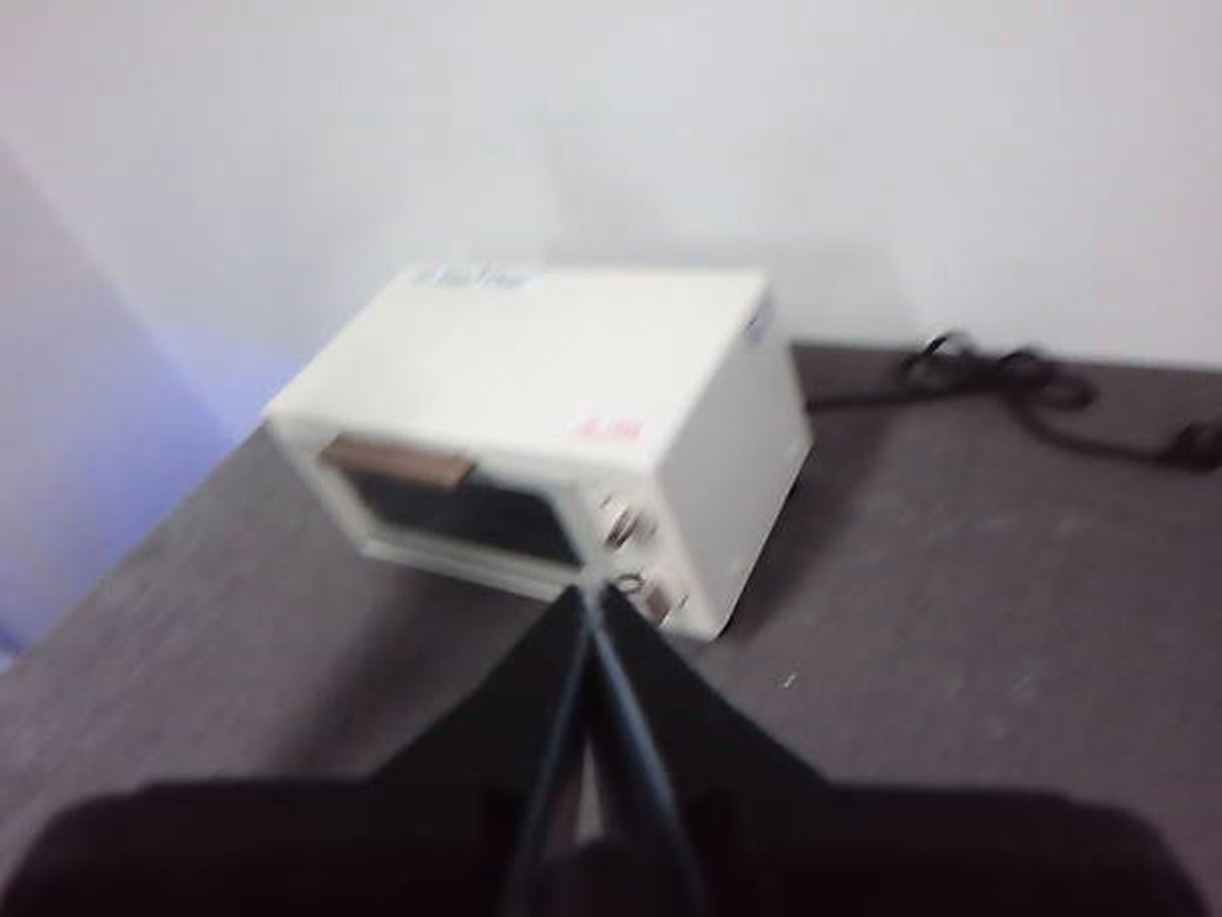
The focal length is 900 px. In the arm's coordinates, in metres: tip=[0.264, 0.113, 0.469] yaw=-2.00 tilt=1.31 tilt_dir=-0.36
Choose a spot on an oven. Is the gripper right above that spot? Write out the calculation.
Oven: at (561, 435)
Going straight down, the gripper lands: below the image
Offset right in the image ≈ -0.080 m
Offset up in the image ≈ 0.371 m
Image right, in the arm's axes = (cos(yaw), sin(yaw)) = (cos(-2.00), sin(-2.00)) = (-0.416, -0.909)
Image up, in the arm's axes = (-sin(yaw), cos(yaw)) = (0.909, -0.416)
Move = offset right × image right + offset up × image up = -0.080 × (-0.416, -0.909) + 0.371 × (0.909, -0.416) = (0.371, -0.082) m
New position = tip + move = (0.264, 0.113) + (0.371, -0.082) = (0.635, 0.031) m
Distance to move = √(0.371² + (-0.082)²) = 0.380 m
Lined up (within 0.02 m)? 0.380 ≥ 0.02, so no
